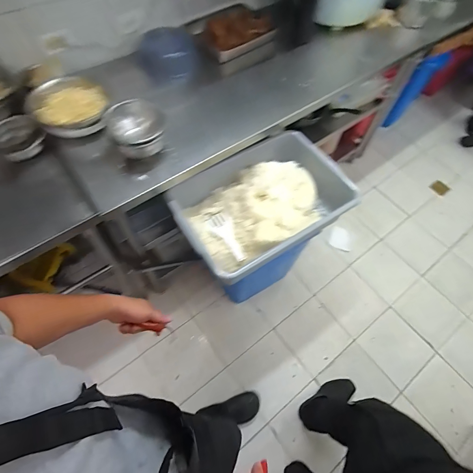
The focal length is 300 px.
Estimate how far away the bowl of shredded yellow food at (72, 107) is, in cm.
104.2
